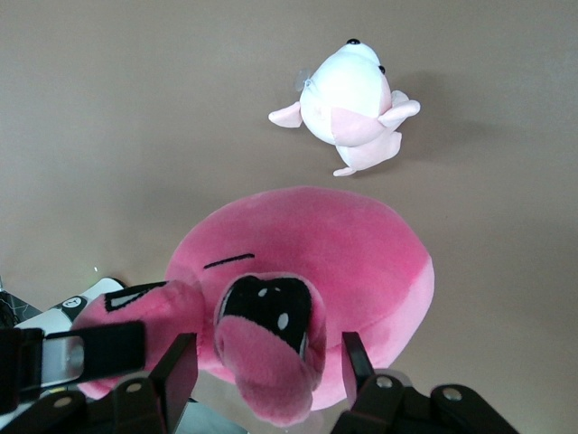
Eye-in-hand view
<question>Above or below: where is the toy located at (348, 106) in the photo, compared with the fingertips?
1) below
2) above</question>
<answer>2</answer>
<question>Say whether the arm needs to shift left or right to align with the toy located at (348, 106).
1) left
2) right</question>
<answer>2</answer>
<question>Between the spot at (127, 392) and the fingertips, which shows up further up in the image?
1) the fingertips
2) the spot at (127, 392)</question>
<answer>1</answer>
